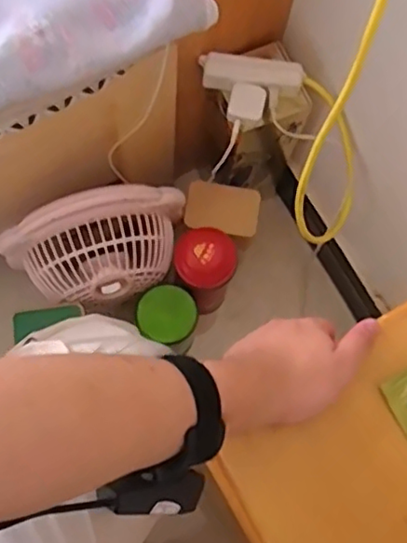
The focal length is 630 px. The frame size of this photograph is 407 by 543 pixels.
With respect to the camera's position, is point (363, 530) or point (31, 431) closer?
point (31, 431)

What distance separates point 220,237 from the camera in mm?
840

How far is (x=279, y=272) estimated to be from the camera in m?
1.118

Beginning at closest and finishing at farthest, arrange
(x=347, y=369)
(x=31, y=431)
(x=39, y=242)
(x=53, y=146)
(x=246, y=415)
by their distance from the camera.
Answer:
(x=31, y=431), (x=246, y=415), (x=347, y=369), (x=53, y=146), (x=39, y=242)

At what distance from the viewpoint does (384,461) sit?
19.24 inches

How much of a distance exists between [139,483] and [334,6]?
0.627 m

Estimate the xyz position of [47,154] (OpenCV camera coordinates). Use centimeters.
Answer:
(-18.8, -14.0, 75.8)

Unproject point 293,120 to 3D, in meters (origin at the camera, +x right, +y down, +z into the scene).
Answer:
(0.116, -0.193, 0.814)

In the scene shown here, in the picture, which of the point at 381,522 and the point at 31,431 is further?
the point at 381,522

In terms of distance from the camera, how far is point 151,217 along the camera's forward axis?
32.74 inches

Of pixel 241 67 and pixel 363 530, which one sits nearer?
pixel 363 530

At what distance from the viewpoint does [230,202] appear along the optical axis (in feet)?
3.083

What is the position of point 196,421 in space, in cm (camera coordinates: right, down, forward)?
(-0.5, 9.4, 39.0)

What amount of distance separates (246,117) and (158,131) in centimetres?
14.8

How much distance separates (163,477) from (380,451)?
18.4 centimetres

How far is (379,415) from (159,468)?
7.41 inches

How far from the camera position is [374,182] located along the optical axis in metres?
0.945

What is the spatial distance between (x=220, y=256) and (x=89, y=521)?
0.403 meters

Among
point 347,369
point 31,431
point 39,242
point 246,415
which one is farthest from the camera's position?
point 39,242

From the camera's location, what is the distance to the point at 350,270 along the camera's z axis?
98.9cm

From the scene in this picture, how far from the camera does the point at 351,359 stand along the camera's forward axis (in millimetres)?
482

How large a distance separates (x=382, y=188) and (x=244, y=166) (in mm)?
216

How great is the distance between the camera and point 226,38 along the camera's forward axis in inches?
30.28
